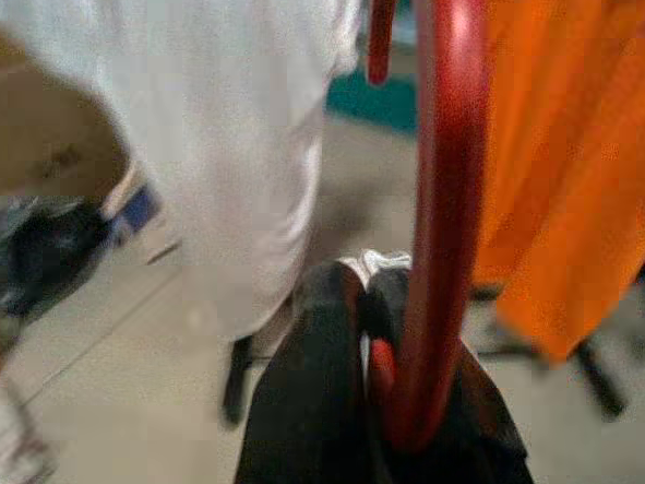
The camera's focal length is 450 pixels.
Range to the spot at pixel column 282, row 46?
Seen from the camera, the spot at pixel column 282, row 46 lies at a depth of 19.6 in.

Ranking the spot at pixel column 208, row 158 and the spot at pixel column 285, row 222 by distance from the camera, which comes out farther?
In this photo, of the spot at pixel column 208, row 158 and the spot at pixel column 285, row 222, the more distant one is the spot at pixel column 285, row 222.

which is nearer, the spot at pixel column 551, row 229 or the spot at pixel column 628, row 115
Of the spot at pixel column 628, row 115 and the spot at pixel column 551, row 229, the one nearer the lens is the spot at pixel column 628, row 115.

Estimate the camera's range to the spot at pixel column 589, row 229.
The distance from the camera to the spot at pixel column 589, row 229 is 19.9 in.

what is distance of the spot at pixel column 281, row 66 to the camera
The distance between the lens and the spot at pixel column 281, row 66 is 20.0 in.

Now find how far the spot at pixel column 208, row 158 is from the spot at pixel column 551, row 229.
The distance separating the spot at pixel column 551, row 229 and the spot at pixel column 208, row 158 is roughly 16.6 in.

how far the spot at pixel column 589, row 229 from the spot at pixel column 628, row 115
The estimated distance from the spot at pixel column 628, row 115 to the spot at pixel column 589, row 229 is 5.2 in.

